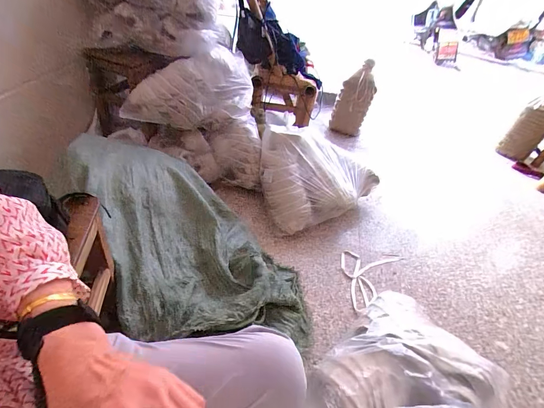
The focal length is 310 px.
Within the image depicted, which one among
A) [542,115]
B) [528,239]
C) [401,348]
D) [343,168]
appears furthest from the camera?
[542,115]

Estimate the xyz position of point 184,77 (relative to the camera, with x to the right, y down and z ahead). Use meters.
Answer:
(-0.286, -0.408, 0.971)

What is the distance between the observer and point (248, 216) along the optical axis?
1.20 m

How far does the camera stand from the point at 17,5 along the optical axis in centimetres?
95.9

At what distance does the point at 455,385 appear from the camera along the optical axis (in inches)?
25.94

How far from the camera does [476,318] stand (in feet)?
3.33

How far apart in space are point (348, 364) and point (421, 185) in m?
1.30

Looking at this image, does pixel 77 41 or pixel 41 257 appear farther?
pixel 77 41

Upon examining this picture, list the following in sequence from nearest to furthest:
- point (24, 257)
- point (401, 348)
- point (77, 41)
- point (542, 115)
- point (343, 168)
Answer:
point (24, 257) → point (401, 348) → point (77, 41) → point (343, 168) → point (542, 115)

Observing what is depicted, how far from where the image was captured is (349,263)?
110.3 centimetres

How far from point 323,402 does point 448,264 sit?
31.59 inches

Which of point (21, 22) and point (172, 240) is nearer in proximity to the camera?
point (172, 240)

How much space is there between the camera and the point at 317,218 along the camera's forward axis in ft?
3.74

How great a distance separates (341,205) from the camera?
1.16 m

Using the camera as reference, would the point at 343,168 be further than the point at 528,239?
No

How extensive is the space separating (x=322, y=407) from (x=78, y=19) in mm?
1276

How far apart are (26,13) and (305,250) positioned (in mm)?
1246

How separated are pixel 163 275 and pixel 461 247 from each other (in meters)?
1.13

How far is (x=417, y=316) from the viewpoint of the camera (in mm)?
822

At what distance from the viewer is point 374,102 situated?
1.75 metres

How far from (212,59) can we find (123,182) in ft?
1.69

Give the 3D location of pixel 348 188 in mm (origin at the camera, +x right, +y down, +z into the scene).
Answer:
(287, -60, 1197)

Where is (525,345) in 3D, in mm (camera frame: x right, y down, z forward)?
(747, 421, 979)
